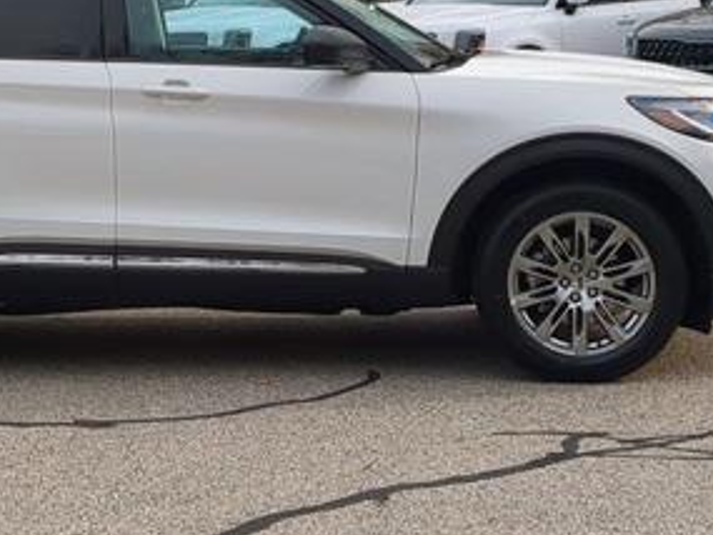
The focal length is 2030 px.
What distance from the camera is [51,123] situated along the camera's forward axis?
7756mm

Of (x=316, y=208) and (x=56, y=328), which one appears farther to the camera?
(x=56, y=328)

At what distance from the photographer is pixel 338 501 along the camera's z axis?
628 centimetres

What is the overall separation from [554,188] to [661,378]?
2.84 ft

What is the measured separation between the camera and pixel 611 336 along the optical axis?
7.93m

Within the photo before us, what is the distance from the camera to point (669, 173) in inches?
310

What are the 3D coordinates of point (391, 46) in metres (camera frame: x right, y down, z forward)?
(0.14, -0.86, 7.93)

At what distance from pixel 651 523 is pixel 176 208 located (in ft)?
8.28

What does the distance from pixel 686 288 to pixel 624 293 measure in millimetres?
244

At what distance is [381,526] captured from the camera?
602 cm

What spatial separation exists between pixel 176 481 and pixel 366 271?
160cm

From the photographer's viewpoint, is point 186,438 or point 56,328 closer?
point 186,438

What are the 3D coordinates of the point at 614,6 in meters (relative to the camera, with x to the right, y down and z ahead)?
(2.16, -2.20, 17.21)

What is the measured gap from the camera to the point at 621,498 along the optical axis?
6.32 m

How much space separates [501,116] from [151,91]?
4.42ft

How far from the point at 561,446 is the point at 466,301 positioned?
3.88ft

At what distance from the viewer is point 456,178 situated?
7.82 meters

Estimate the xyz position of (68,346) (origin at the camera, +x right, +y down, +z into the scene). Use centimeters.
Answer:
(-124, 34, 875)

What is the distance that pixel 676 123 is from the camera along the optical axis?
7929 mm

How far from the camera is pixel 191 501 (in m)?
6.27
